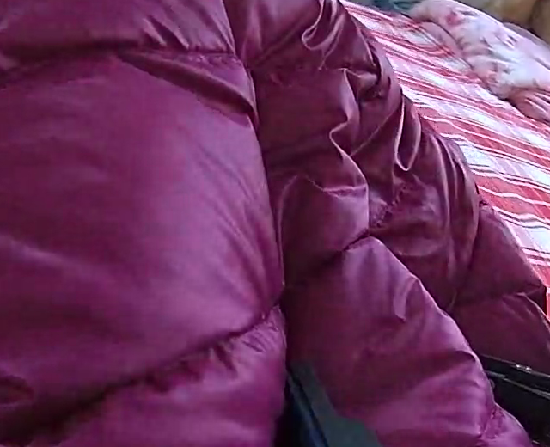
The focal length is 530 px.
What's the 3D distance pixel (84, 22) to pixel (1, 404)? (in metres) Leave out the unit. 0.069
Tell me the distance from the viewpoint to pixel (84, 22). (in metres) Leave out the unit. 0.088
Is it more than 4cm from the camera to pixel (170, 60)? Yes
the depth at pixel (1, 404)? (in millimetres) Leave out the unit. 73
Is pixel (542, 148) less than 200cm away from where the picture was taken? Yes
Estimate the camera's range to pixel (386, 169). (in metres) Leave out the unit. 0.161
